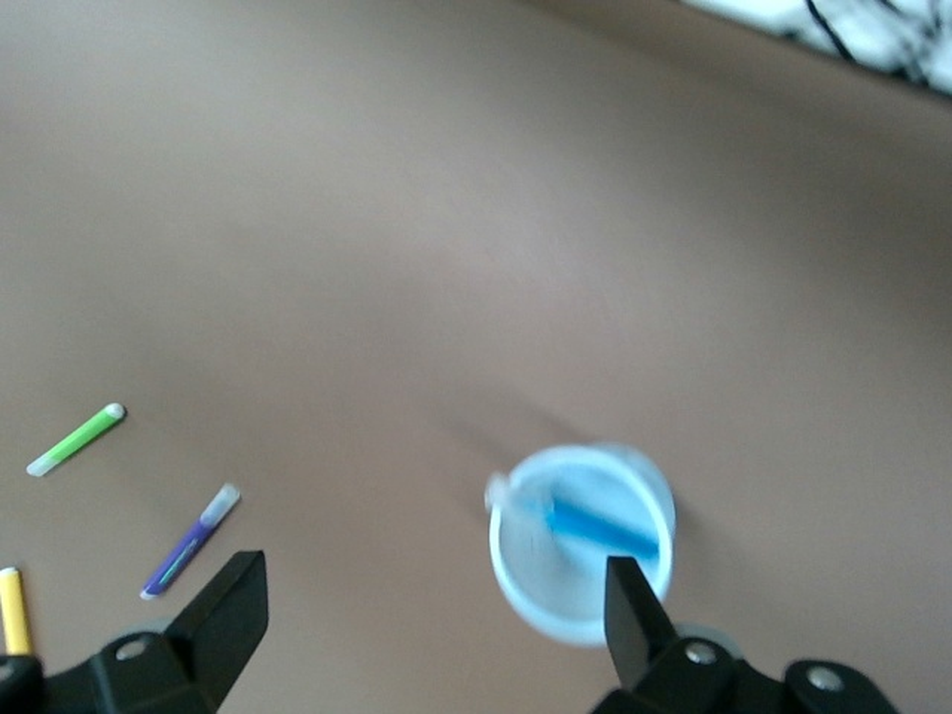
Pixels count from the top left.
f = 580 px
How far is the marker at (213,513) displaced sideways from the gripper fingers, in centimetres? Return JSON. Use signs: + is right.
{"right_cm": -20.8}
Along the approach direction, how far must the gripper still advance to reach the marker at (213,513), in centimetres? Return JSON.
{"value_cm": 30.5}
